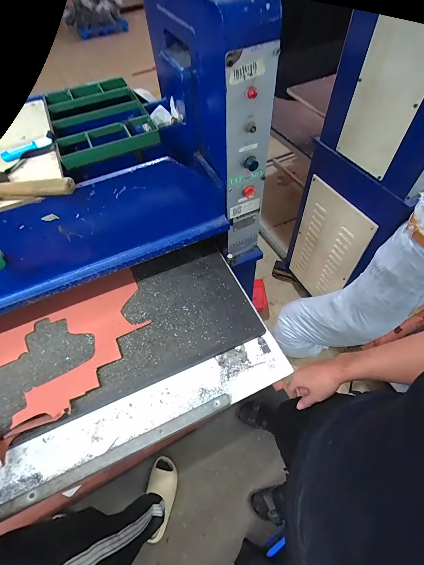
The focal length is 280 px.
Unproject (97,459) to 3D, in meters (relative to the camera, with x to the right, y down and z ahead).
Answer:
(-0.225, 0.347, 0.540)

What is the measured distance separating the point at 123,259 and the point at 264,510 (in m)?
1.145

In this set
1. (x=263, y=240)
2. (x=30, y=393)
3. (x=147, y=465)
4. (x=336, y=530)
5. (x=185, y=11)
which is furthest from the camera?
(x=263, y=240)

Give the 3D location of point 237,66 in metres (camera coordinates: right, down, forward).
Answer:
(0.043, -0.356, 0.455)

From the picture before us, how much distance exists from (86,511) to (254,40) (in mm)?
1186

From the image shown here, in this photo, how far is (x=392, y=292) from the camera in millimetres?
1013

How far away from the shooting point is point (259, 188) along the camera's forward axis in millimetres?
679

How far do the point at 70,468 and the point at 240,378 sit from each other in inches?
15.36

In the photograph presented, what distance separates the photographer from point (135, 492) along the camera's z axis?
3.696 ft

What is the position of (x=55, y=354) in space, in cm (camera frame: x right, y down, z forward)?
(-37.4, 17.3, 65.9)

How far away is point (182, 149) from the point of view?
668 mm

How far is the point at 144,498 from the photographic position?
1055 millimetres

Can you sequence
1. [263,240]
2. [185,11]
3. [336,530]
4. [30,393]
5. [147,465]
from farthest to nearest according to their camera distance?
[263,240]
[147,465]
[30,393]
[185,11]
[336,530]

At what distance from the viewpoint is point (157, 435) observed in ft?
1.828

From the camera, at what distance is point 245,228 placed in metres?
0.760

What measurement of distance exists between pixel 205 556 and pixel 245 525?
183 mm

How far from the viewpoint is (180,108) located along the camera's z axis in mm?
633

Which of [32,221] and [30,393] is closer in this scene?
[32,221]

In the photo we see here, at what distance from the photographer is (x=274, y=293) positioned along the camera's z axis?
6.245 feet

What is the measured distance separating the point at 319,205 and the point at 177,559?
1584mm

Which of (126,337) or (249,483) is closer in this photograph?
(126,337)

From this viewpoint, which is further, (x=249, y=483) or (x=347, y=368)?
(x=249, y=483)

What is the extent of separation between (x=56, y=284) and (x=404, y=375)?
2.304 ft
